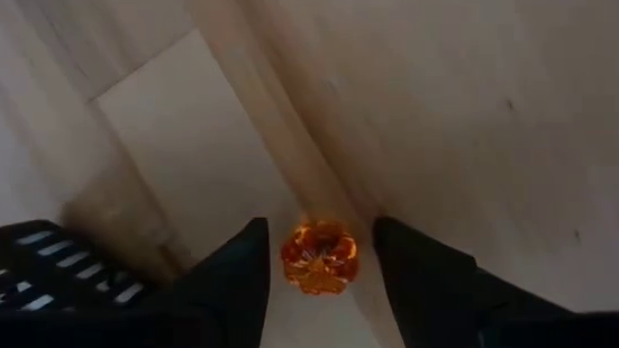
Q: What's the camera depth reading for the orange trinket seen at (x=319, y=257)?
(A) 5.7cm
(B) 10.3cm
A: B
Q: What's the 3D distance the table seen at (x=479, y=103) to the orange trinket seen at (x=319, y=257)?
(A) 3.3cm
(B) 5.9cm
(C) 18.3cm
(D) 10.4cm
A: B
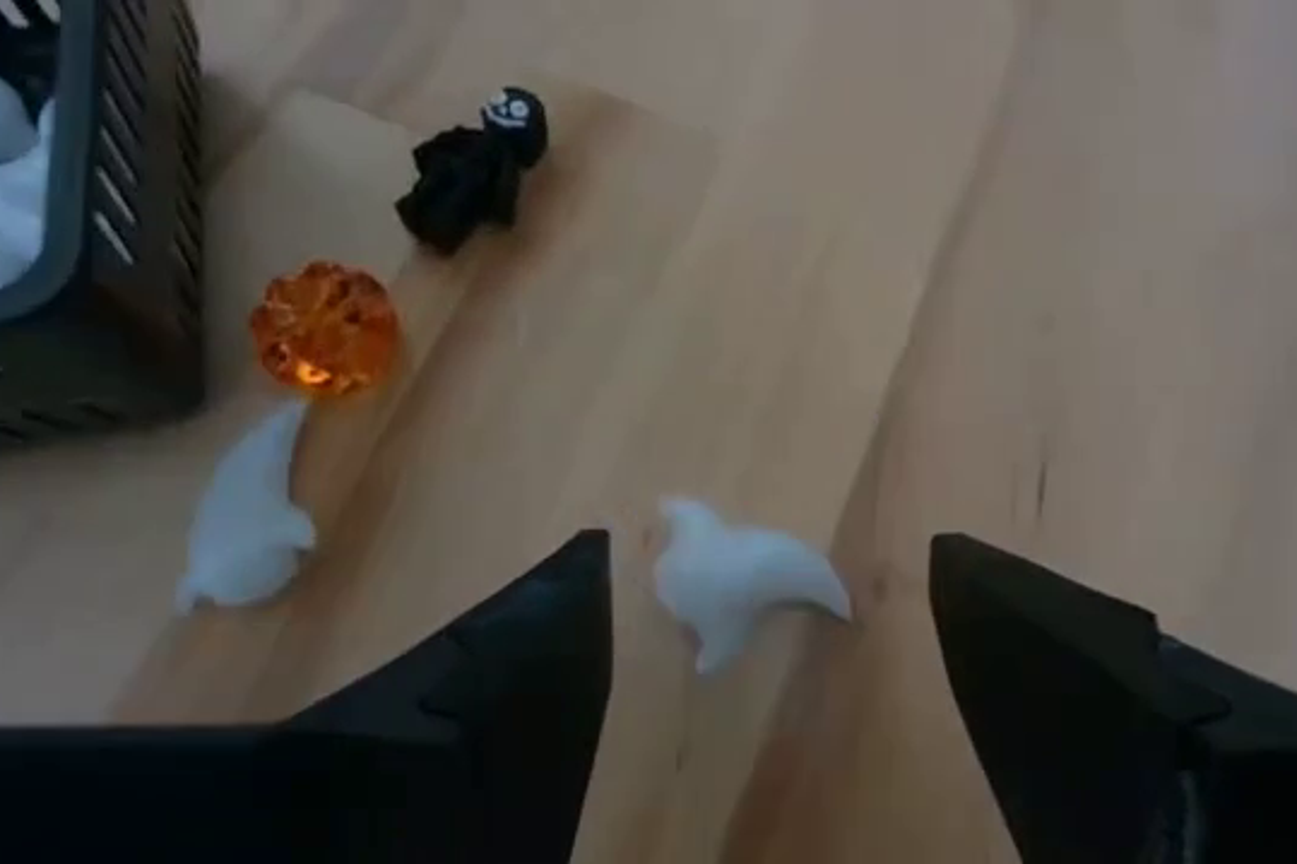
Q: What's the camera depth reading for the orange pumpkin seen at (x=321, y=330)?
(A) 13.2cm
(B) 23.1cm
A: A
Q: What's the 3D distance the orange pumpkin seen at (x=321, y=330) to the small white ghost trinket seen at (x=744, y=581)?
(A) 8.4cm
(B) 5.8cm
A: A
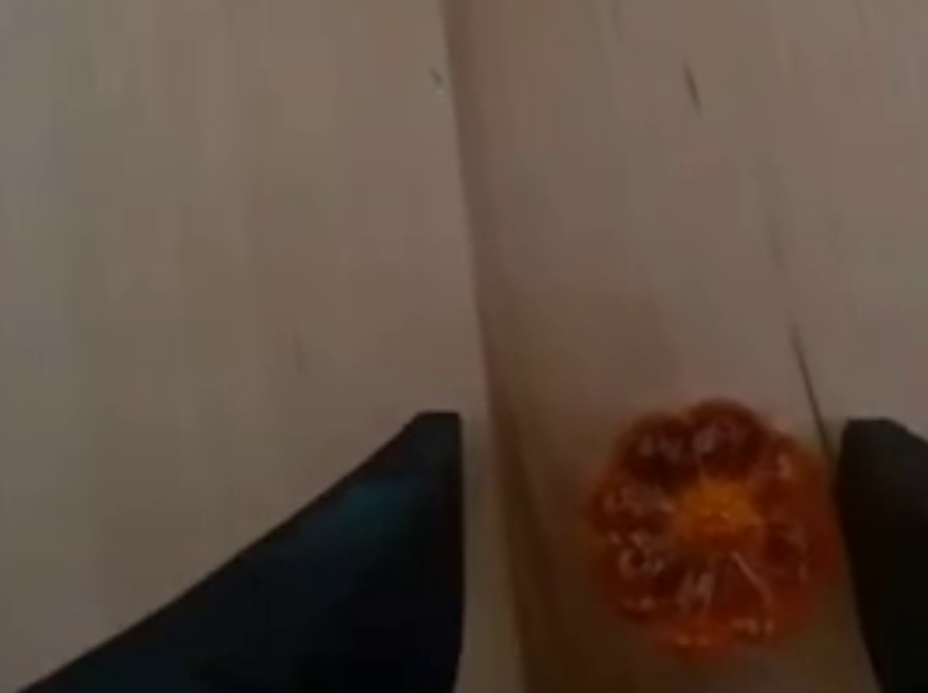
Q: What's the camera depth reading for the small orange pumpkin trinket seen at (x=709, y=526)?
(A) 18.1cm
(B) 3.2cm
(C) 10.1cm
(D) 5.7cm
A: C
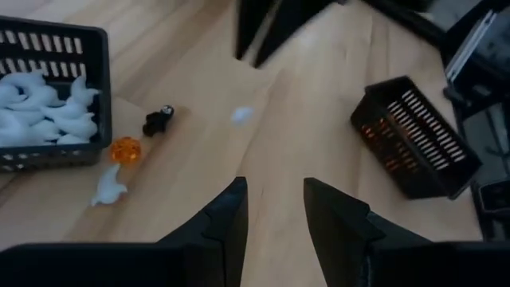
Q: What's the camera depth reading for the white ghost seen at (x=107, y=187)?
(A) 148.4cm
(B) 75.9cm
(C) 19.8cm
(D) 38.8cm
A: C
